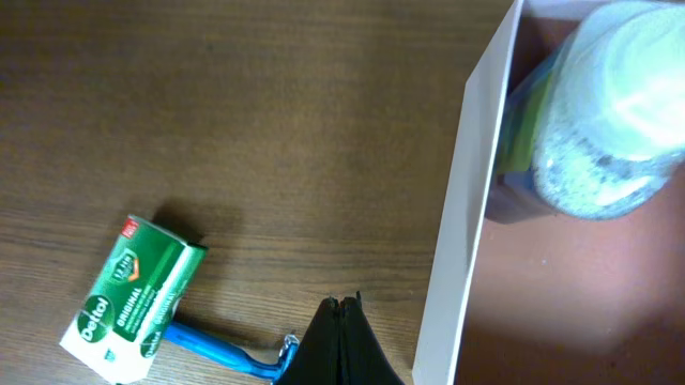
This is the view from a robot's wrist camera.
Question: For this image, is the soap bar near (x=134, y=311) less than 10 centimetres away from the camera? Return a boolean.
Answer: False

Question: Would you say the surface at (x=350, y=86) sits under 14 centimetres away from the camera? Return a boolean.
Answer: False

Question: Say the depth of the surface at (x=416, y=158). Tell me briefly.
Answer: Close to 22.8 centimetres.

Question: Where along the depth axis is the surface at (x=463, y=157), counting from the camera? Tell me briefly.
Answer: 18.4 centimetres or so.

Question: How far into the scene is the surface at (x=424, y=141), counting from the camera? Answer in a sentence.
Answer: I'd estimate 22.8 centimetres.

Question: Can you tell me whether the surface at (x=100, y=303) or the surface at (x=491, y=154) is closer to the camera? Answer in a sentence.
Answer: It's the surface at (x=491, y=154).

Question: I'm wondering how far the soap bar near (x=134, y=311) is from the surface at (x=100, y=303). Tell me briefly.
Answer: About 2.5 centimetres, straight-line.

